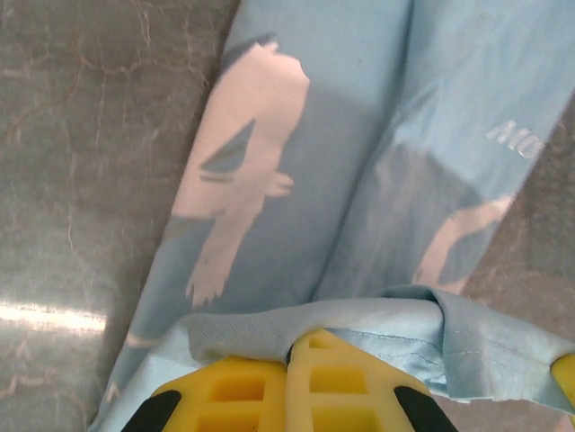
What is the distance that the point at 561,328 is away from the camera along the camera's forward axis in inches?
15.40

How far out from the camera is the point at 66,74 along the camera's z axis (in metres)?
0.122

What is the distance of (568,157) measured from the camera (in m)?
0.281

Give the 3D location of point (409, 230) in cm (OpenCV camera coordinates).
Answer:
(7.7, 0.9, 21.5)

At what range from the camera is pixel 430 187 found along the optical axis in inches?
8.32

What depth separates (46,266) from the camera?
0.458ft

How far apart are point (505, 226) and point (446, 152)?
0.113m

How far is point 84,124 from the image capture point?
0.129m

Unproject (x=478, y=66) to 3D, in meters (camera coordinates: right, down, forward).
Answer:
(0.107, -0.083, 0.192)

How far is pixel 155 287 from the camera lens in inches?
6.31

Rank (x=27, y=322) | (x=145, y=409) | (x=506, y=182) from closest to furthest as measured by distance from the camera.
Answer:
1. (x=145, y=409)
2. (x=27, y=322)
3. (x=506, y=182)

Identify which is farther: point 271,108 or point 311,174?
point 311,174

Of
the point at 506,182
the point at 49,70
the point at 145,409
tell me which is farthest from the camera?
the point at 506,182

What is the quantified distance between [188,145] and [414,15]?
0.411 ft

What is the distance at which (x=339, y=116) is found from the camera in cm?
17.6

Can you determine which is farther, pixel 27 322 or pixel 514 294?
pixel 514 294

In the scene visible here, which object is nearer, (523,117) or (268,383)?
(268,383)

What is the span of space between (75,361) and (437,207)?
0.697ft

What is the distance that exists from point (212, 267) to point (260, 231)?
30 mm

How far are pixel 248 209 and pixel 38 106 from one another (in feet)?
0.298

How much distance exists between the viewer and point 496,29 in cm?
18.9

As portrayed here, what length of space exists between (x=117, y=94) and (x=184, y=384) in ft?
0.357

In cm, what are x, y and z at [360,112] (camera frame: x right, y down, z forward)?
(4.0, -5.3, 18.0)
